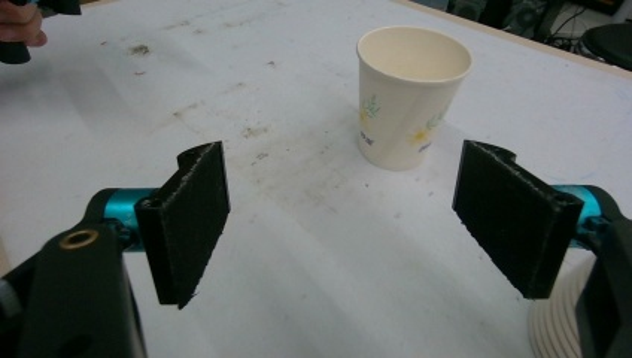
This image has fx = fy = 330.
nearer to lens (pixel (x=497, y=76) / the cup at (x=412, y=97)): the cup at (x=412, y=97)
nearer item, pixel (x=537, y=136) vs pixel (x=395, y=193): pixel (x=395, y=193)
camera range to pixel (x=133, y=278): 18.3 centimetres
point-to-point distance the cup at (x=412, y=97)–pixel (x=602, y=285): 13.9 centimetres
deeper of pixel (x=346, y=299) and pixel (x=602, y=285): pixel (x=346, y=299)
